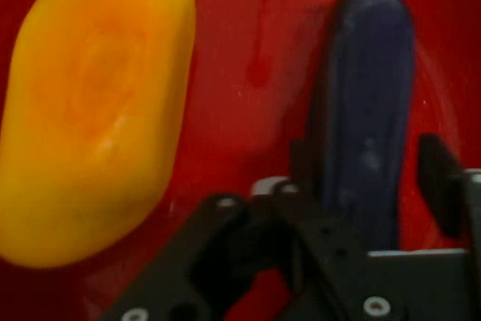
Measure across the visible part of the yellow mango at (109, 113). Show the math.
Actual size ≈ 6.0 cm
Endpoints: (6, 93), (180, 128)
Size in the image = √((180 - 6)² + (128 - 93)²) = 177 px
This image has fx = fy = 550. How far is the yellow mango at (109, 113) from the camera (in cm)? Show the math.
Depth = focal length · actual size / size in the image = 550 · 6.0 / 177 = 18.6 cm
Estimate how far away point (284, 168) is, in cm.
24.1
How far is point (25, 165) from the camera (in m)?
0.177
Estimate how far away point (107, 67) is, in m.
0.190
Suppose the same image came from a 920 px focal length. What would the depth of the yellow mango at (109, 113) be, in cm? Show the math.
Depth = focal length · actual size / size in the image = 920 · 6.0 / 177 = 31.2 cm
